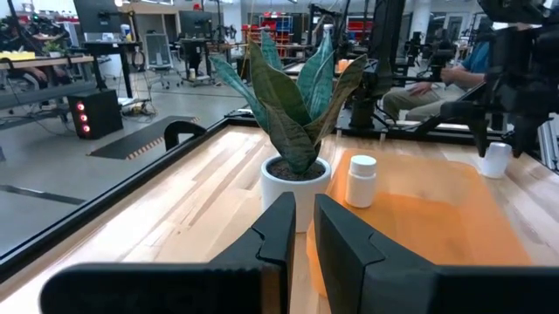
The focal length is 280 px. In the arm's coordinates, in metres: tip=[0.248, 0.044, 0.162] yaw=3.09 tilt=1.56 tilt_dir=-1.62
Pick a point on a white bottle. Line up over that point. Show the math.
White bottle: pixel (362, 175)
Spot straight below the gripper: below the picture
Offset right in the picture: about 0.102 m
Offset up in the picture: about 0.273 m
Picture right, in the arm's axes = (cos(yaw), sin(yaw)) = (cos(3.09), sin(3.09)) = (-0.999, 0.052)
Picture up, in the arm's axes = (-sin(yaw), cos(yaw)) = (-0.052, -0.999)
Move = offset right * picture right + offset up * picture up = 0.102 * (-0.999, 0.052) + 0.273 * (-0.052, -0.999) = (-0.116, -0.267) m
Target = tip + move = (0.248, 0.044) + (-0.116, -0.267) = (0.132, -0.223) m
Length of the move = sqrt((-0.116)^2 + (-0.267)^2) = 0.291 m
Lined up already (within 0.02 m)? 0.291 >= 0.02, so no
